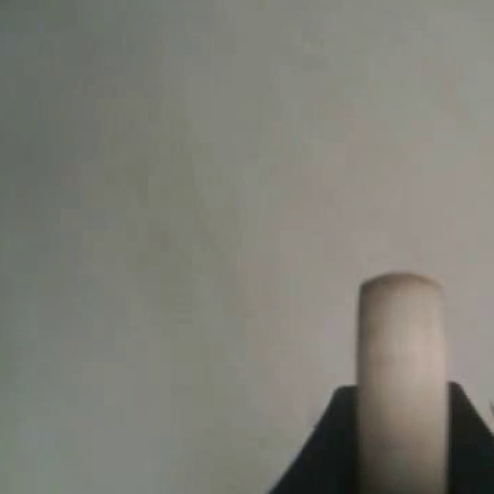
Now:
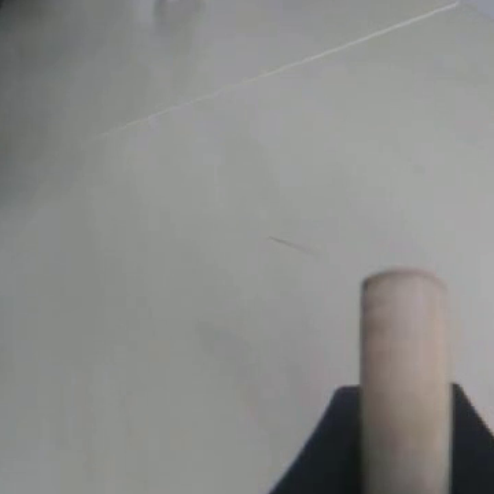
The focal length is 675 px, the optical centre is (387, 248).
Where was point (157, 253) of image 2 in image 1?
[181, 71]
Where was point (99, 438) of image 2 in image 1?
[169, 257]
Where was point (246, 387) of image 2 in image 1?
[312, 216]
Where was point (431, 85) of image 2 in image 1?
out of view
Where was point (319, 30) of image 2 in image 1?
out of view
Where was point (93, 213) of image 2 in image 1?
[93, 19]
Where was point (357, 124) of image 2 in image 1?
out of view
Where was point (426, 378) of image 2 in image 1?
moved
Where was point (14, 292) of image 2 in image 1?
[25, 102]
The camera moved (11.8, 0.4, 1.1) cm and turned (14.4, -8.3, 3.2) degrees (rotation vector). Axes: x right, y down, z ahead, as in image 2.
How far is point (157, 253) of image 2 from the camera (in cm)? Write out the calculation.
Match in image 1: (181, 71)
Lens distortion: small
With the camera's turn undone = (181, 71) rotated by (-14.4, 8.3, -3.2) degrees = (285, 256)
Shift in x = 285 − 157 = 128 px
Pixels from centre = 285 − 387 = -102 px
Depth = (focal length × move right − pixels from centre × move ahead) / shift = (675 × 11.8 − (-102) × 1.1) / 128 = (7965 − (-112.2)) / 128 = 8077.2 / 128 = 63.1 cm
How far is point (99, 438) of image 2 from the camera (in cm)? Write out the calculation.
Match in image 1: (169, 257)
Lens distortion: small
With the camera's turn undone = (169, 257) rotated by (-14.4, 8.3, -3.2) degrees = (273, 437)
Shift in x = 273 − 99 = 174 px
Pixels from centre = 273 − 387 = -114 px
Depth = (focal length × move right − pixels from centre × move ahead) / shift = (675 × 11.8 − (-114) × 1.1) / 174 = (7965 − (-125.4)) / 174 = 8090.4 / 174 = 46.5 cm
